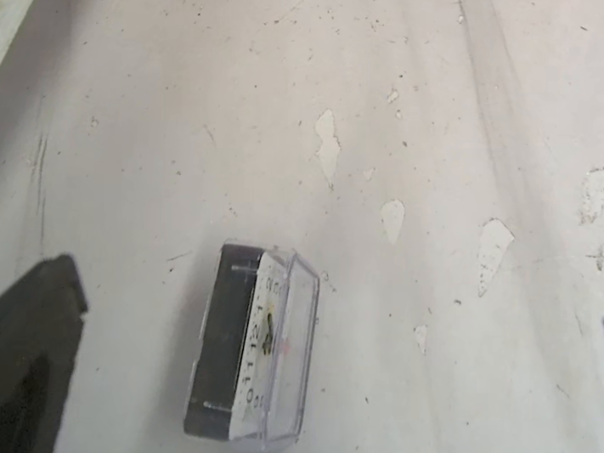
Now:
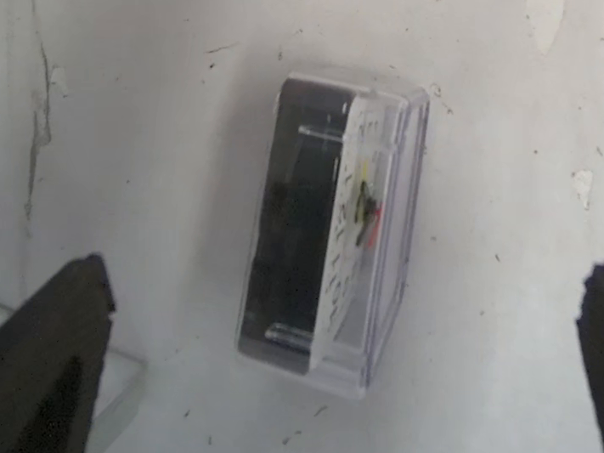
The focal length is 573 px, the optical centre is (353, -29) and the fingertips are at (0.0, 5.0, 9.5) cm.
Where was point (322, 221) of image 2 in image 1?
[241, 327]
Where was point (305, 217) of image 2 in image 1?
[230, 323]
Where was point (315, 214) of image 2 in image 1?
[237, 321]
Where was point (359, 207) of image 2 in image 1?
[266, 332]
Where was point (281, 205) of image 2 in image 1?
[215, 318]
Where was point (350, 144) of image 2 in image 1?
[262, 286]
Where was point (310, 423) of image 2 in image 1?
out of view
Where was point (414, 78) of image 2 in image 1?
[311, 266]
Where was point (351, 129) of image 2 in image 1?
[262, 276]
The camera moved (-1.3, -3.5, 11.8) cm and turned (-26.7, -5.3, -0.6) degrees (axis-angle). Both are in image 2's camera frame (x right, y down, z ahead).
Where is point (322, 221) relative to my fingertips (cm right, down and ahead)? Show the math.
Match in image 1: (241, 327)
Lens distortion: small
Without the rotation = (241, 327) rotated by (26.7, 5.3, 0.6) degrees = (306, 20)
Disparity in y = 20 − 221 = -201 px
Pixels from centre = 20 − (-29) = 49 px
Depth = (focal length × move down − pixels from centre × move ahead) ÷ disparity = (573 × (-3.5) − 49 × 11.8) ÷ (-201) = (-2005.5 − 578.2) ÷ (-201) = -2583.7 ÷ (-201) = 12.9 cm
Right of the camera ≈ -0.7 cm
Down from the camera ≈ 5.3 cm
From the fingertips = (right, down, depth) − fingertips = (-0.7, 5.3, 12.9) − (0.0, 5.0, 9.5) = (-0.7, 0.3, 3.4) cm
Between the fingers? no
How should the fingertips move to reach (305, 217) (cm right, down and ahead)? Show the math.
Match in image 1: (230, 323)
Lens distortion: small
Without the rotation = (230, 323) rotated by (26.7, 5.3, 0.6) degrees = (297, 16)
Disparity in y = 16 − 217 = -201 px
Pixels from centre = 16 − (-29) = 45 px
Depth = (focal length × move down − pixels from centre × move ahead) ÷ disparity = (573 × (-3.5) − 45 × 11.8) ÷ (-201) = (-2005.5 − 531) ÷ (-201) = -2536.5 ÷ (-201) = 12.6 cm
Right of the camera ≈ -1.1 cm
Down from the camera ≈ 5.1 cm
From the fingertips = (right, down, depth) − fingertips = (-1.1, 5.1, 12.6) − (0.0, 5.0, 9.5) = (-1.1, 0.1, 3.1) cm
Between the fingers? no
